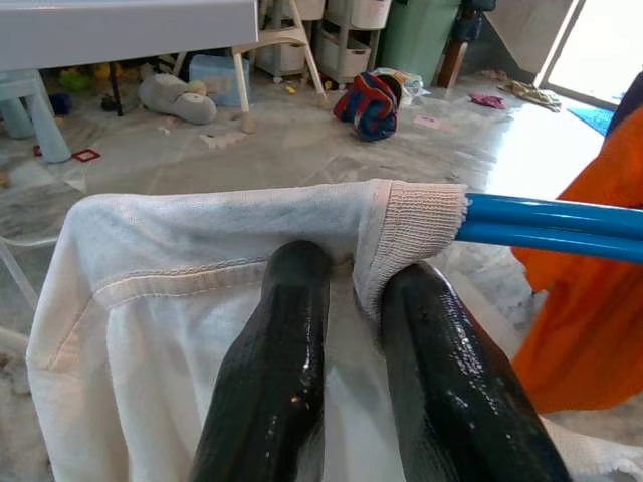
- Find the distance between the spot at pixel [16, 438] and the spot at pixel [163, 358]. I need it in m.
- approx. 0.928 m
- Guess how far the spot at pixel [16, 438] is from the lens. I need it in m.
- approx. 0.780 m
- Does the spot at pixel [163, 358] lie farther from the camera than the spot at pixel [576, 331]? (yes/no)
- no
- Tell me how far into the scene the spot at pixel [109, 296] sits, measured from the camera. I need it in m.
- approx. 0.116 m
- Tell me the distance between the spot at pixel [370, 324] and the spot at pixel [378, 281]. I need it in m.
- approx. 0.014 m
